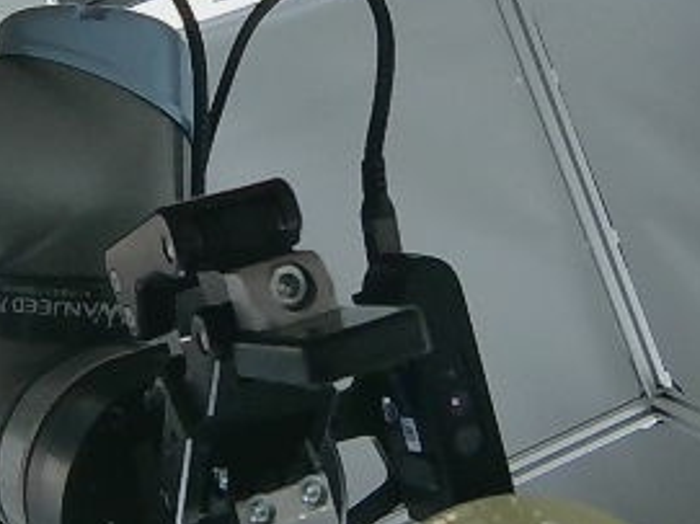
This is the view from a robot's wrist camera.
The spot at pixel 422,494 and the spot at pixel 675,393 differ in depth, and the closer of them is the spot at pixel 422,494.
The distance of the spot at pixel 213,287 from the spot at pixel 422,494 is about thirteen centimetres.
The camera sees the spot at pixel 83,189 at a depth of forty centimetres.
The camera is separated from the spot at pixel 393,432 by thirty-seven centimetres.
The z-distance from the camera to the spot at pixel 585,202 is one hundred forty-six centimetres.
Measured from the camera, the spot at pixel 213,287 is twenty-eight centimetres away.
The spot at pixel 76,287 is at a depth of forty centimetres.
